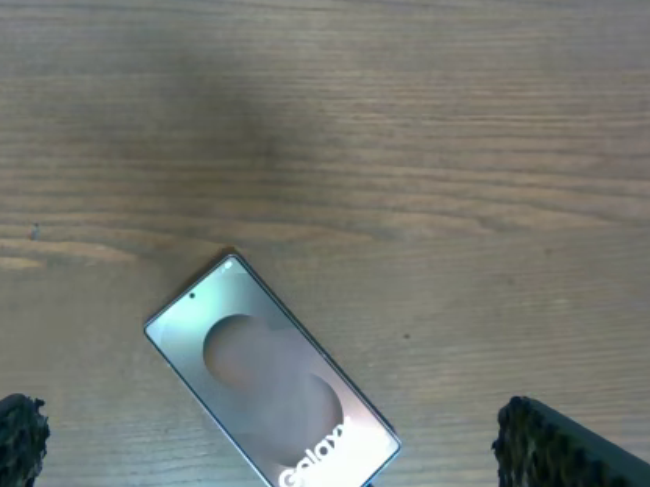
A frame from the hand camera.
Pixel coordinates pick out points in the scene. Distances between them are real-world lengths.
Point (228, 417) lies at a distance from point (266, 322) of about 6.2 cm.
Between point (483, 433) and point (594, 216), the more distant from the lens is point (594, 216).
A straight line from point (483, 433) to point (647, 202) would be 21.8 cm long.
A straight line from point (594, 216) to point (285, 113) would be 24.0 cm long.
